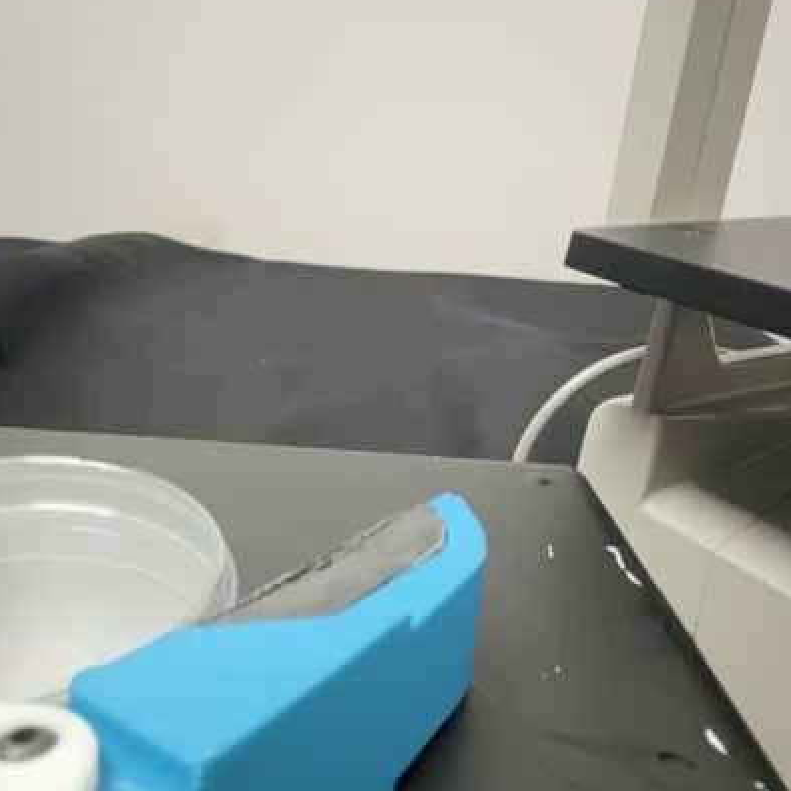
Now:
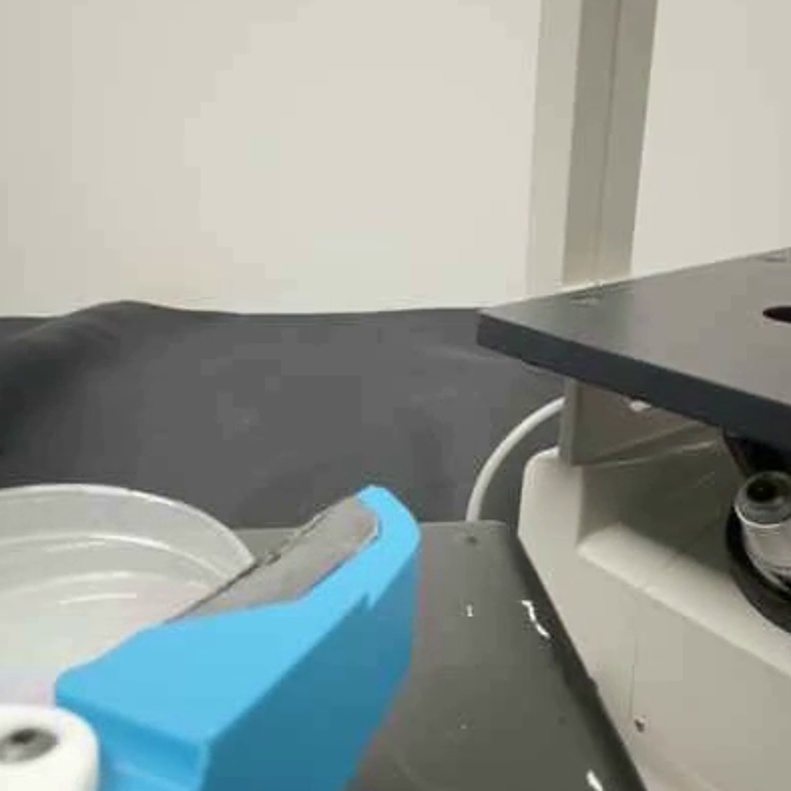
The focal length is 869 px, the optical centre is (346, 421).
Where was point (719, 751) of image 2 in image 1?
[786, 731]
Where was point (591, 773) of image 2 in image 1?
[708, 731]
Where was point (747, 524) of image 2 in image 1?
out of view
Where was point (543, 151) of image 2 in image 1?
[648, 70]
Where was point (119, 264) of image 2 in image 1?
[142, 192]
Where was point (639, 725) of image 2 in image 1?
hidden
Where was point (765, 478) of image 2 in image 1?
out of view
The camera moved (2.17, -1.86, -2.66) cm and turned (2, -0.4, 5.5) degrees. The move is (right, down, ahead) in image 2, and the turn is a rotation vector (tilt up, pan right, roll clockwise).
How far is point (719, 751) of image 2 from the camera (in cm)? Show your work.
Match in image 1: (786, 731)
Lens distortion: small
Without the rotation = (786, 731) rotated by (-2, 0.4, -5.5) degrees = (829, 722)
Disparity in x = 829 - 719 = 110 px
Pixels from centre = 829 - 346 = 483 px
Depth = (focal length * move right - pixels from centre * move ahead) / disparity = (869 * 2.17 - 483 * (-2.66)) / 110 = (1885.73 - (-1284.78)) / 110 = 3170.51 / 110 = 28.8 cm
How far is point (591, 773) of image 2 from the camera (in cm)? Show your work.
Match in image 1: (708, 731)
Lens distortion: small
Without the rotation = (708, 731) rotated by (-2, 0.4, -5.5) degrees = (750, 729)
Disparity in x = 750 - 591 = 159 px
Pixels from centre = 750 - 346 = 404 px
Depth = (focal length * move right - pixels from centre * move ahead) / disparity = (869 * 2.17 - 404 * (-2.66)) / 159 = (1885.73 - (-1074.64)) / 159 = 2960.37 / 159 = 18.6 cm
